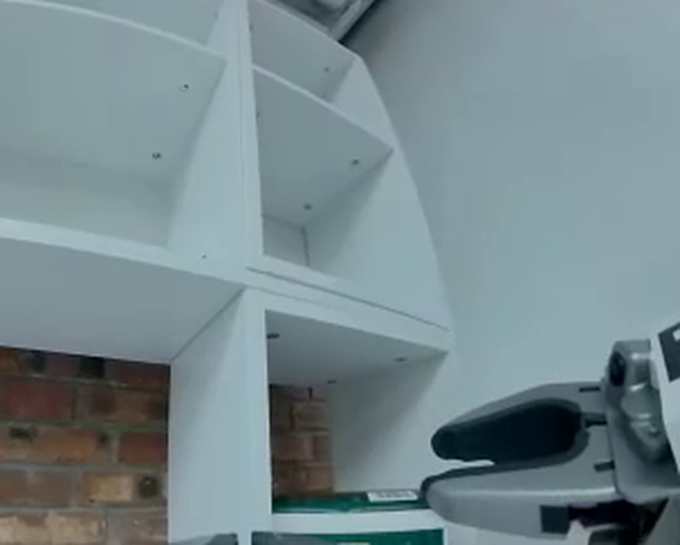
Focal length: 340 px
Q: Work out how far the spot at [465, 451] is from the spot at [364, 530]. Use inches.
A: Approx. 4.4 inches
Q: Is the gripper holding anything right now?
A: No, it looks empty.
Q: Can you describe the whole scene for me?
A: The camera looks up at a white shelving unit whose upper compartments appear empty, with a plain pale wall to the right. Red-brown brickwork shows behind the lower openings, and something green with a white label sits in a lower compartment. A grey and black gripper reaches in from the right side.
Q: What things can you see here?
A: White shelves, brick wall, gripper, green item with a white label, plain pale wall
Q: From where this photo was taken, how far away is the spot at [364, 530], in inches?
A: Approx. 9.3 inches
